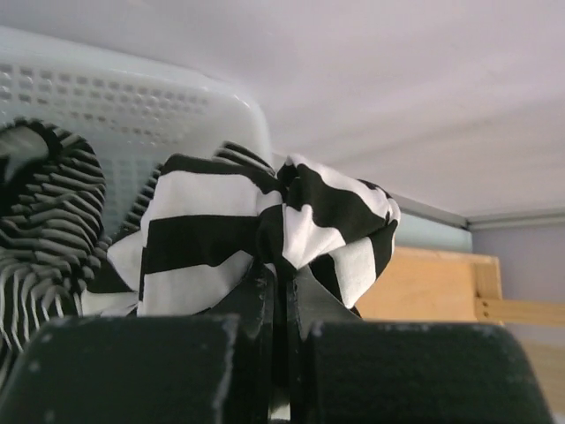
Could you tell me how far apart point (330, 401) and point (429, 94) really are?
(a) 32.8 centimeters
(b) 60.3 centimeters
a
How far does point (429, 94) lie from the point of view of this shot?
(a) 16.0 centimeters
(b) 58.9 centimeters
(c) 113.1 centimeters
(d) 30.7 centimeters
d
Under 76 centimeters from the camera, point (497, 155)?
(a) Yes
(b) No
a
